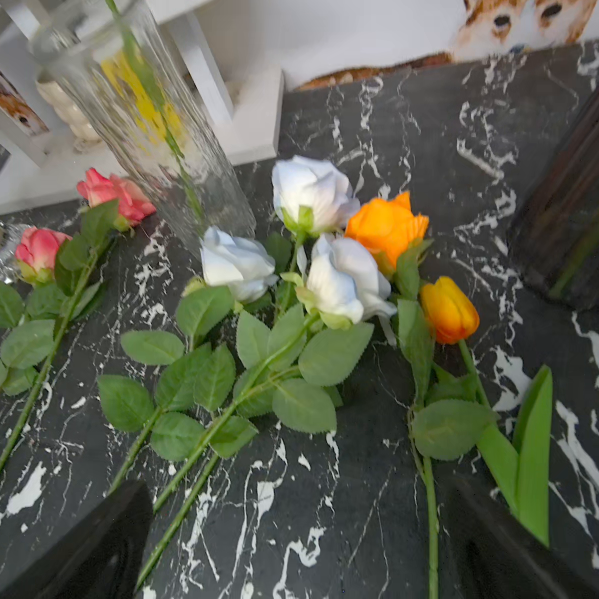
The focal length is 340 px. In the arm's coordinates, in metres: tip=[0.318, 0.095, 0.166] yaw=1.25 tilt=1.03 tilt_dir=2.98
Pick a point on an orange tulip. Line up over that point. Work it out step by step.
Orange tulip: at (450, 313)
Going straight down, the gripper lands at: (359, 511)
Offset right in the picture ≈ 0.076 m
Offset up in the picture ≈ 0.110 m
Picture right, in the arm's axes = (cos(yaw), sin(yaw)) = (cos(1.25), sin(1.25)) = (0.315, 0.949)
Picture up, in the arm's axes = (-sin(yaw), cos(yaw)) = (-0.949, 0.315)
Move = offset right × picture right + offset up × picture up = 0.076 × (0.315, 0.949) + 0.110 × (-0.949, 0.315) = (-0.080, 0.107) m
Target = tip + move = (0.318, 0.095) + (-0.080, 0.107) = (0.238, 0.202) m
Length of the move = √((-0.080)² + 0.107²) = 0.134 m
Lined up already (within 0.02 m)? 0.134 ≥ 0.02, so no
